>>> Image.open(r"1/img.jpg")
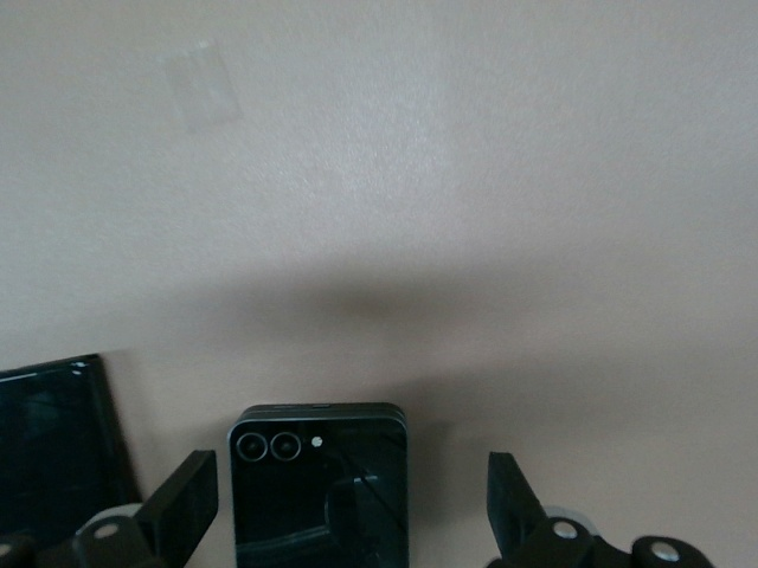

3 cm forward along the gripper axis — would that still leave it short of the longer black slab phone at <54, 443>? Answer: no
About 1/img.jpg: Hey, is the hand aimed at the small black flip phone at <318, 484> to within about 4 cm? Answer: yes
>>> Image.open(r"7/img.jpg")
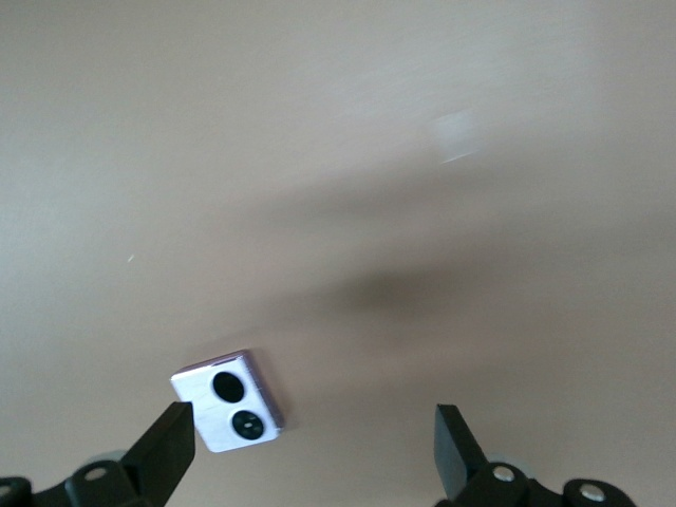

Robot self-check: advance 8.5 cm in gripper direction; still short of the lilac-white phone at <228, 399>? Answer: yes
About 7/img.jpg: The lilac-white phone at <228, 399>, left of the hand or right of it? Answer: left
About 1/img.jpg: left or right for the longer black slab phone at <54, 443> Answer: left
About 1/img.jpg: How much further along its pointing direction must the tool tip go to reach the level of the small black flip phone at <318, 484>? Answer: ~0.9 cm
